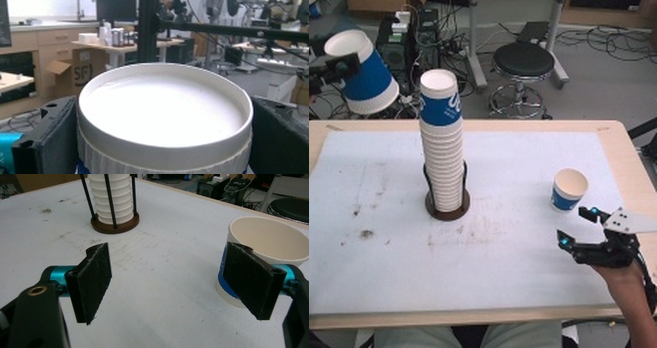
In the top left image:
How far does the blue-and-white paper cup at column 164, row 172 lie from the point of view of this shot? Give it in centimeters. 6.7 centimeters
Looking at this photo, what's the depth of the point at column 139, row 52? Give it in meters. 1.515 meters
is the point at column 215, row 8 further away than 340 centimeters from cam yes
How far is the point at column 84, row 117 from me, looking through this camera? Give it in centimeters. 7.7 centimeters
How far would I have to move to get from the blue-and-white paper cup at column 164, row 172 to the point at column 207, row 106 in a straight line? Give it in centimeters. 3.2 centimeters
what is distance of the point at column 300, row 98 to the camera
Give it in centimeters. 335.6 centimeters
